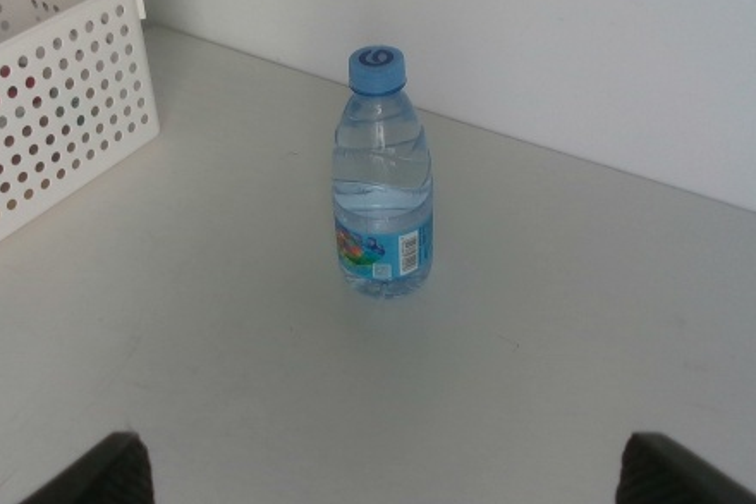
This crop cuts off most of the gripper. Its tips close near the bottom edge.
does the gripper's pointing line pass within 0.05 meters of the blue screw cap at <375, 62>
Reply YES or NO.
YES
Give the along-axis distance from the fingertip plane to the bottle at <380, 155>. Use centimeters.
About 34.7 centimeters
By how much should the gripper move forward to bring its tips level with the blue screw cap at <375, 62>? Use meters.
About 0.344 meters
